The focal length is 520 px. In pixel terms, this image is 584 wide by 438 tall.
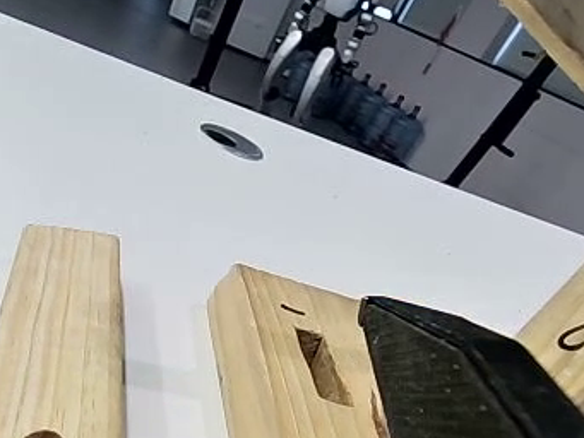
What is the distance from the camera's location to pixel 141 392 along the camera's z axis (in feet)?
0.534

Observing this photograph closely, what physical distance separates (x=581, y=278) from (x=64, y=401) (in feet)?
0.641

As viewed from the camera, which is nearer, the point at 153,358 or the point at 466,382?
the point at 466,382

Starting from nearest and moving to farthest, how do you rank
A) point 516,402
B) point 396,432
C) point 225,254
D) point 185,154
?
point 516,402
point 396,432
point 225,254
point 185,154

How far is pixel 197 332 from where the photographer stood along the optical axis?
8.09 inches

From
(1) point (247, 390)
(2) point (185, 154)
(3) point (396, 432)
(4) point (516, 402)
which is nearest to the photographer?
(4) point (516, 402)

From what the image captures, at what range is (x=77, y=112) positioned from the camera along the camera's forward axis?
335 mm

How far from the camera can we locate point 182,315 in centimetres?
21.0

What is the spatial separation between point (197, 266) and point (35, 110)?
15.6 centimetres

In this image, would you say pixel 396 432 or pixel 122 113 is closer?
pixel 396 432

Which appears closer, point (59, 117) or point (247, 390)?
point (247, 390)

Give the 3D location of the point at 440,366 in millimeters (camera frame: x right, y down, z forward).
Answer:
(20, 21, 76)

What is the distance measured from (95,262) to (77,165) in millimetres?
123

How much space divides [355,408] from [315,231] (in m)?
0.196

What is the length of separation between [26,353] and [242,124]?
392 mm

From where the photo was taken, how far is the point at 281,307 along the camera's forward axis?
0.201 metres

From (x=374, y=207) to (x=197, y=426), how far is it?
1.080ft

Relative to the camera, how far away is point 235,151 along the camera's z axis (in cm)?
42.0

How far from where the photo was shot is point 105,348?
0.461 ft

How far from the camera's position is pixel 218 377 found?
0.624 ft

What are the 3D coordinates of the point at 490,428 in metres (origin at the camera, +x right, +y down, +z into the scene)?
(0.023, 0.024, 0.064)

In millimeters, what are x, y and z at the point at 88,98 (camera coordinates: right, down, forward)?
(-147, -88, 365)

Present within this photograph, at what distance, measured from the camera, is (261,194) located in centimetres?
37.0
